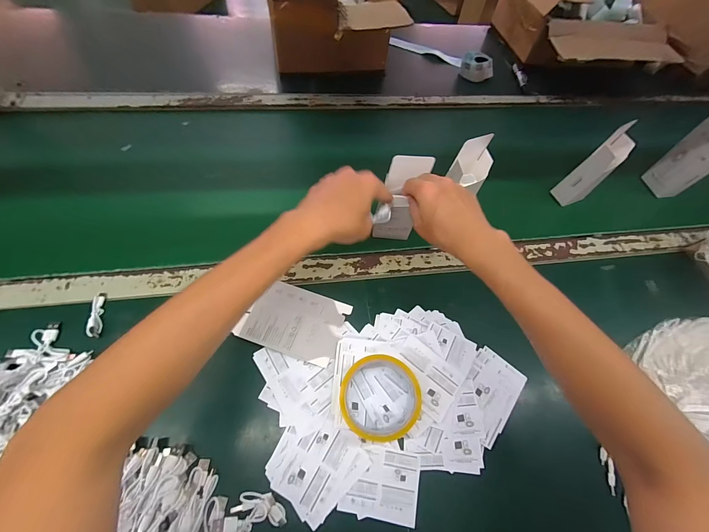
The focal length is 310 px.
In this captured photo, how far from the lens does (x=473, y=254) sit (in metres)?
0.340

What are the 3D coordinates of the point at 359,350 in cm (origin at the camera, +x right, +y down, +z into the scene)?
(0.7, 11.5, 42.0)

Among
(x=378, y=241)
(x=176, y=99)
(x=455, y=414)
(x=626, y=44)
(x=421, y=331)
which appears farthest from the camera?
(x=626, y=44)

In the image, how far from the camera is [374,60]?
0.731 m

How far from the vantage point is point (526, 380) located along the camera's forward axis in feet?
1.429

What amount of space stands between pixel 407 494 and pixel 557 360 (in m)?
0.232

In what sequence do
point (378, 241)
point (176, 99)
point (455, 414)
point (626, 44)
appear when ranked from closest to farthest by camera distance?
point (455, 414) → point (378, 241) → point (176, 99) → point (626, 44)

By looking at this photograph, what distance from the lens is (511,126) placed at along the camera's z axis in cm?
75.8

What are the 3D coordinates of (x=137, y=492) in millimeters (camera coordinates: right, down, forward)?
(-227, 236, 320)

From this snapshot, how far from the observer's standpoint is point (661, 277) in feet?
1.758

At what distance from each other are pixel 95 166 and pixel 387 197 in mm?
587

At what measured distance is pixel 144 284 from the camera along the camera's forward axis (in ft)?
1.492

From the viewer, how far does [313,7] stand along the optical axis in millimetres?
622

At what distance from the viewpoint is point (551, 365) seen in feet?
1.022

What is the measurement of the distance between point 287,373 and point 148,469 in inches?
6.81

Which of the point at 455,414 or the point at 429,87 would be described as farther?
the point at 429,87

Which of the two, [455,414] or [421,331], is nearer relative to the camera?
[455,414]

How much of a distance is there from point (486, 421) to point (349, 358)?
0.195 meters

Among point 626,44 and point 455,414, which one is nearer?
point 455,414

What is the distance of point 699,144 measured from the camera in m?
0.559

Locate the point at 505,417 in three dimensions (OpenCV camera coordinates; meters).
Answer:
(0.201, 0.202, 0.409)

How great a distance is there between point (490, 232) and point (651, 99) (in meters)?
0.897

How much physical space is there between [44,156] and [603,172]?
99.8cm
